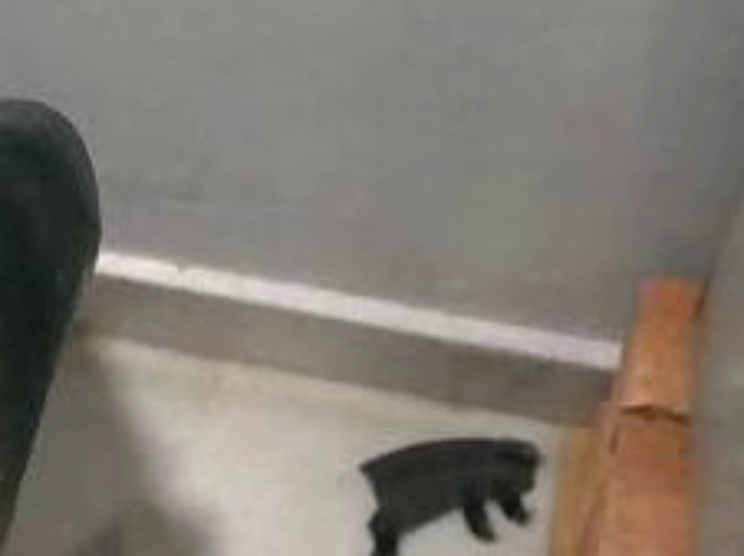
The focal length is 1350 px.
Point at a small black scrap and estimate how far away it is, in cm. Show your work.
Location: (426, 481)
Edge pixels: (371, 527), (539, 451)
Apparent span = sqrt((539 - 371)^2 + (527 - 451)^2) = 184 px
True span ≈ 12.2 cm
Distance from the camera = focal length * true span / apparent span = 1350 * 12.2 / 184 = 89.5 cm
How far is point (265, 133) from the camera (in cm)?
78.2
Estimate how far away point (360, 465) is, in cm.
89.2
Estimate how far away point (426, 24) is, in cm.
70.3
